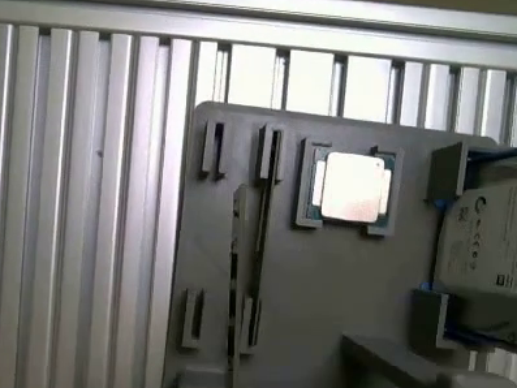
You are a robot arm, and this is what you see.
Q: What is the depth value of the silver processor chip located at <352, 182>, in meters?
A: 0.326 m or so.
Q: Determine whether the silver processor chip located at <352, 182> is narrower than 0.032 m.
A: no
